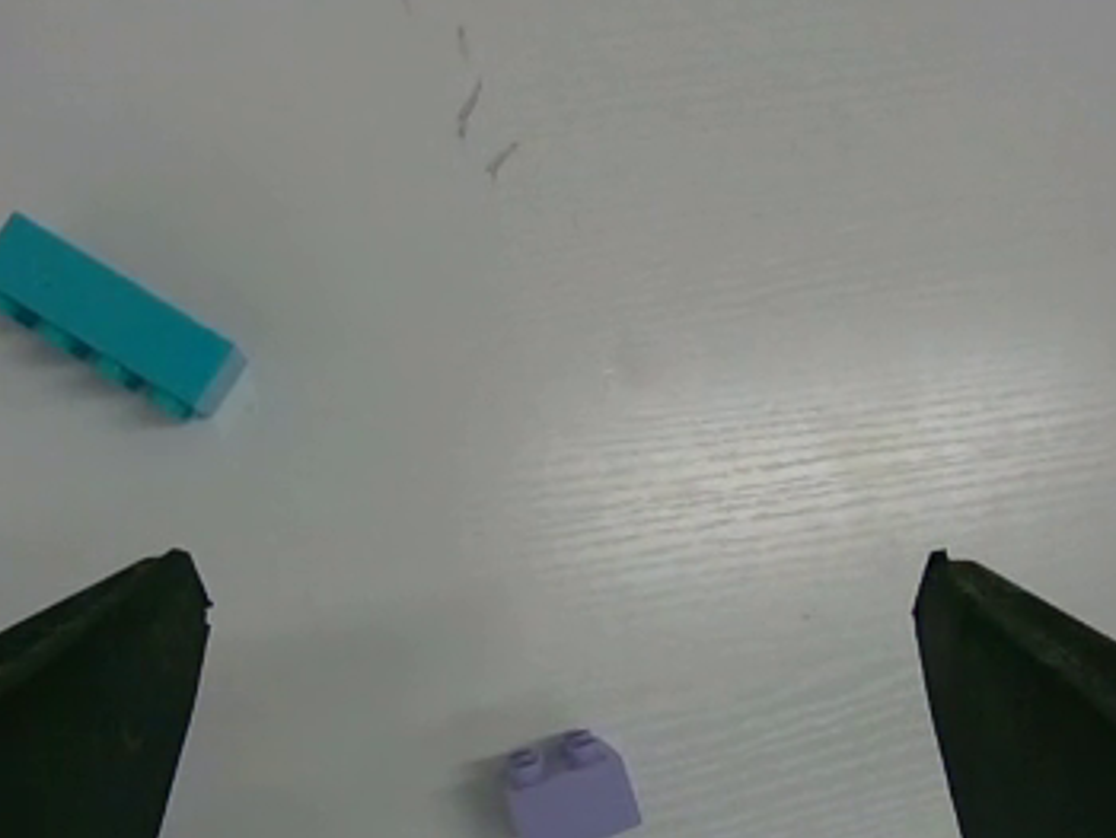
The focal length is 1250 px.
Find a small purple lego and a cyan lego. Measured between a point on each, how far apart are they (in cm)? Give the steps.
Small purple lego: at (569, 782), depth ≈ 32.2 cm
Cyan lego: at (58, 288), depth ≈ 31.1 cm
Offset in the image plane ≈ 17.9 cm
Depth offset = 32.2 − 31.1 = 1.1 cm
Straight-line distance = √(offset in the image plane² + depth offset²) = √(17.9² + 1.1²) = 17.9 cm
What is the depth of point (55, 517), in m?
0.333
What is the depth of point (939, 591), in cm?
14.5
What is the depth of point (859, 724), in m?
0.366
